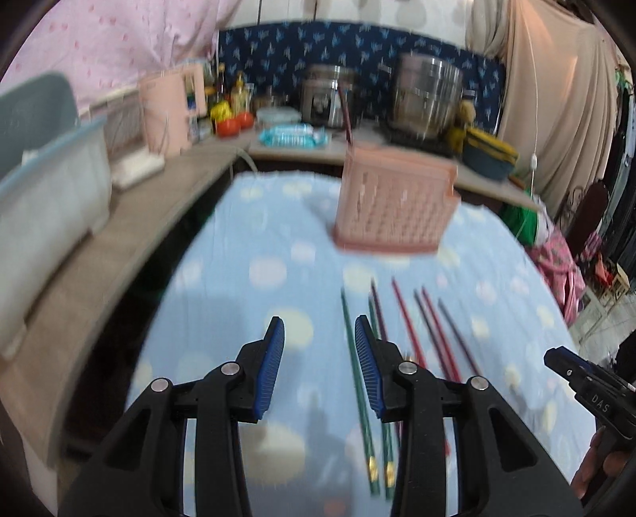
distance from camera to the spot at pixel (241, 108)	87 cm
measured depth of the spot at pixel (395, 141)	77 cm
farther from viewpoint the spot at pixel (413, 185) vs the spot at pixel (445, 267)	The spot at pixel (445, 267)
